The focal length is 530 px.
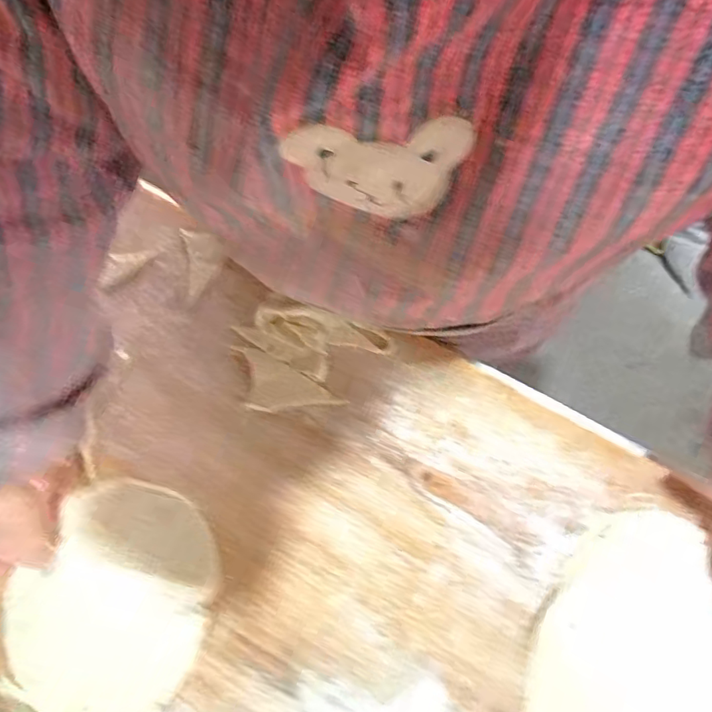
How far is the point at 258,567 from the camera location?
423mm

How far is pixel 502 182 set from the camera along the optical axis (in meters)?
0.202

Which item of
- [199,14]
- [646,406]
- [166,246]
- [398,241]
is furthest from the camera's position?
[646,406]

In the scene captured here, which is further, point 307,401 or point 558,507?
point 307,401

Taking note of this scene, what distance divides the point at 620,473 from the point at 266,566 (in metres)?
0.276

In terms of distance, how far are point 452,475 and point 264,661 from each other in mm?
186

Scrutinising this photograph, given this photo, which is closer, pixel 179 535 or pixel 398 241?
pixel 398 241

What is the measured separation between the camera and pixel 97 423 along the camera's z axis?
1.525 feet

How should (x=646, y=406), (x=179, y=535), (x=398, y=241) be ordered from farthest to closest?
(x=646, y=406), (x=179, y=535), (x=398, y=241)

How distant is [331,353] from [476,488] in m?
0.158

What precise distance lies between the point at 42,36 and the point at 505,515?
1.278 feet

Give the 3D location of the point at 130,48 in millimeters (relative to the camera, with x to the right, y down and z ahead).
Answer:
(-78, -111, 194)

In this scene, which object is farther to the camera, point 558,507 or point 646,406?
point 646,406

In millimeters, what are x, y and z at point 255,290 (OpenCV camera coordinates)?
(-82, -60, 476)

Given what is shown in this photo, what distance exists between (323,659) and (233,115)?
14.56 inches

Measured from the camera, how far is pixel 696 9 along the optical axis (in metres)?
0.144

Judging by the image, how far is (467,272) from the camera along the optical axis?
0.238 meters

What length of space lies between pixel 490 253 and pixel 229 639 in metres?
0.345

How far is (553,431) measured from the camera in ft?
1.314

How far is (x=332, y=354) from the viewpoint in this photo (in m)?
0.443

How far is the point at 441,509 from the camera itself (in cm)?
41.2

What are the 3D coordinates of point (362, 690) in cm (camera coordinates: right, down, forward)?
(1.0, 23.3, 39.8)

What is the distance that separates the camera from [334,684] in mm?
403
